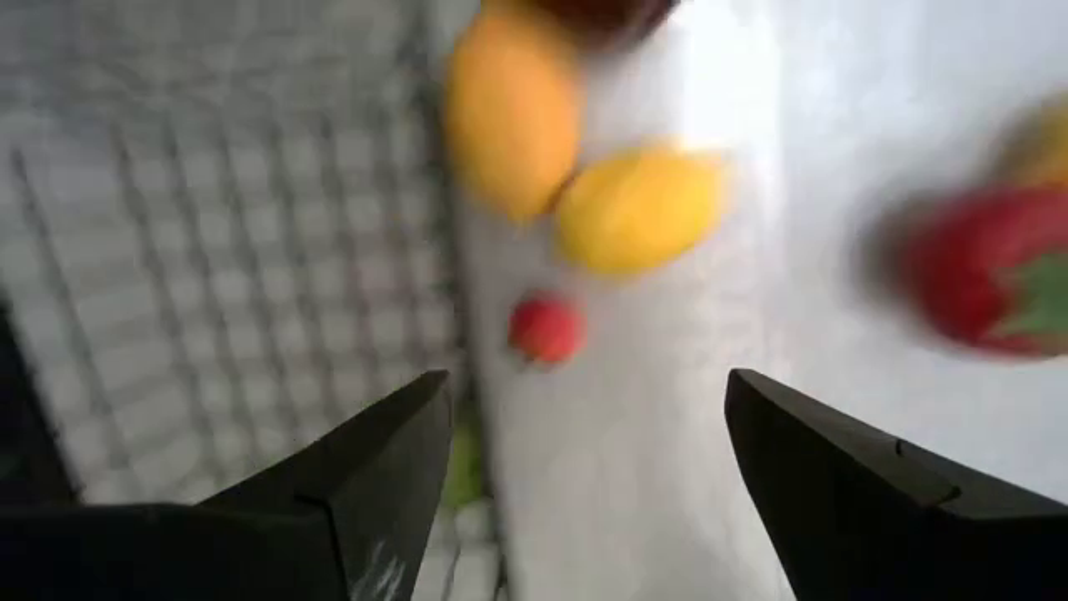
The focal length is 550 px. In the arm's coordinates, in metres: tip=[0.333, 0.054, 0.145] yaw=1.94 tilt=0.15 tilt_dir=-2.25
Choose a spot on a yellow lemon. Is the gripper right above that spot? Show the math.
Yellow lemon: at (639, 207)
Where the gripper would land: (589, 272)
Error right in the image ≈ 0.018 m
Error up in the image ≈ 0.032 m
Image right, in the arm's axes = (cos(yaw), sin(yaw)) = (cos(1.94), sin(1.94)) = (-0.361, 0.933)
Image up, in the arm's axes = (-sin(yaw), cos(yaw)) = (-0.933, -0.361)
Move = error right · image right + error up · image up = 0.018 · (-0.361, 0.933) + 0.032 · (-0.933, -0.361) = (-0.036, 0.005) m
Goal = tip + move = (0.333, 0.054) + (-0.036, 0.005) = (0.297, 0.059) m
Distance to move = √((-0.036)² + 0.005²) = 0.036 m
Lined up (within 0.02 m)? 0.036 ≥ 0.02, so no
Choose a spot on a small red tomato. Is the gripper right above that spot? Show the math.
Small red tomato: at (546, 328)
Where the gripper would land: (589, 272)
Error right in the image ≈ -0.017 m
Error up in the image ≈ -0.019 m
Image right, in the arm's axes = (cos(yaw), sin(yaw)) = (cos(1.94), sin(1.94)) = (-0.361, 0.933)
Image up, in the arm's axes = (-sin(yaw), cos(yaw)) = (-0.933, -0.361)
Move = error right · image right + error up · image up = -0.017 · (-0.361, 0.933) + (-0.019) · (-0.933, -0.361) = (0.024, -0.009) m
Goal = tip + move = (0.333, 0.054) + (0.024, -0.009) = (0.357, 0.045) m
Distance to move = √(0.024² + (-0.009)²) = 0.026 m
Lined up (within 0.02 m)? 0.026 ≥ 0.02, so no
